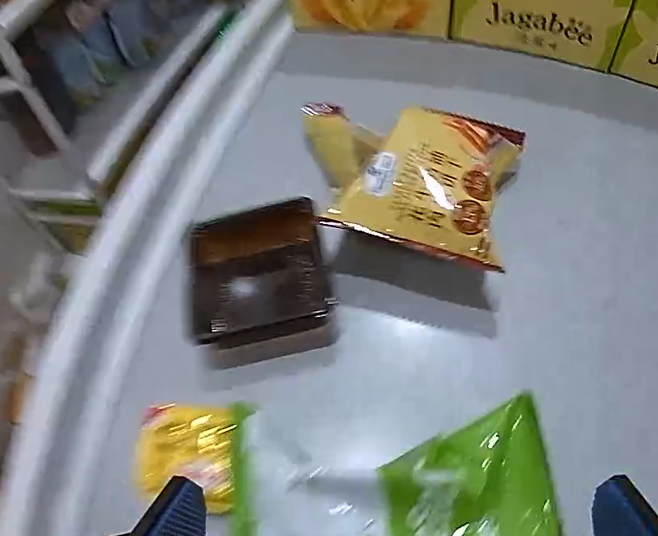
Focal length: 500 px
Input: Compute the depth difference, pixel (454, 187) minus pixel (147, 488). Measure in mm. Answer in JSON.
Output: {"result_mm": 28}
Input: Compute the depth of pixel (568, 414) in camera coordinates. Measure in mm. Answer in JSON.
Output: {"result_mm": 166}
Input: checking depth order, pixel (493, 151) or pixel (18, 216) nearer the camera? Answer in JSON.
Output: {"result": "pixel (493, 151)"}
Input: How far would I have to move to get from pixel (493, 151) to pixel (18, 216) in a straight line, in mm? Answer in JSON.
Output: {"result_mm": 692}
Input: Tell me the distance from the viewpoint to pixel (495, 275). Measure in mm. Answer in JSON.
Output: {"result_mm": 201}
